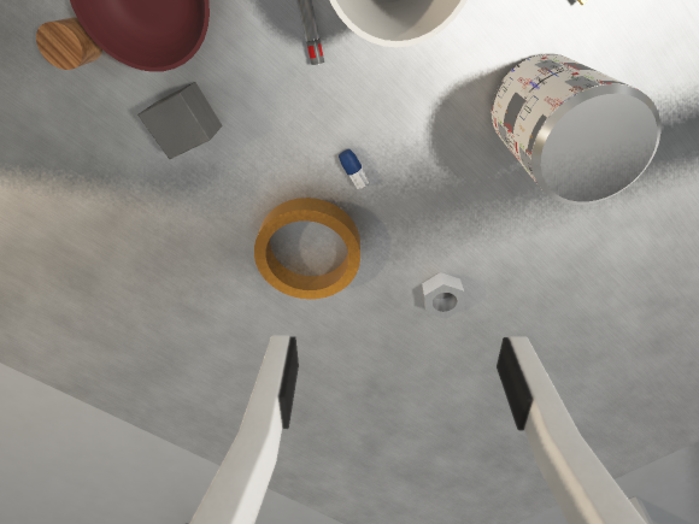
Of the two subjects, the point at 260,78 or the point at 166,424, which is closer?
the point at 260,78

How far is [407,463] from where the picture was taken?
0.628m

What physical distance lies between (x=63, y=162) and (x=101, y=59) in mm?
101

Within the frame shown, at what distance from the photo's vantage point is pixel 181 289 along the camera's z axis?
46.6cm

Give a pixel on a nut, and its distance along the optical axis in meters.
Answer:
(447, 302), 0.458 meters

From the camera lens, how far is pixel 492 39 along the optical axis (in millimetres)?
331

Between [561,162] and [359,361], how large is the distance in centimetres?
32.8

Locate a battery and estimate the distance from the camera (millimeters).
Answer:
(310, 29), 321 millimeters

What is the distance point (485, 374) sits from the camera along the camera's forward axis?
526mm

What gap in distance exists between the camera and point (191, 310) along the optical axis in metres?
0.481

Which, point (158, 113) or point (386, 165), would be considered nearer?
point (158, 113)

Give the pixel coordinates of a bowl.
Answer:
(142, 15)

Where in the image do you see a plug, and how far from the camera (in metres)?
(353, 169), 0.375 metres

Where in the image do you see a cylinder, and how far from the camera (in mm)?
(66, 43), 313 mm

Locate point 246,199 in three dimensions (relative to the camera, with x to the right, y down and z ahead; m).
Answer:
(-0.093, -0.057, 0.408)

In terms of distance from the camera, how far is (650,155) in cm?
26.4

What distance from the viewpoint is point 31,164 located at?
0.394 meters

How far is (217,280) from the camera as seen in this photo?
45.8 cm

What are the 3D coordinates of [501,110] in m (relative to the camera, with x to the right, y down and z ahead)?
(0.112, -0.111, 0.327)

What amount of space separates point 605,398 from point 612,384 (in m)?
0.024

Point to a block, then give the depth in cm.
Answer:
(181, 121), 33.2 cm

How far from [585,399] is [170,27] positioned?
58.2cm

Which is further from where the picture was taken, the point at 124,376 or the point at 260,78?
the point at 124,376
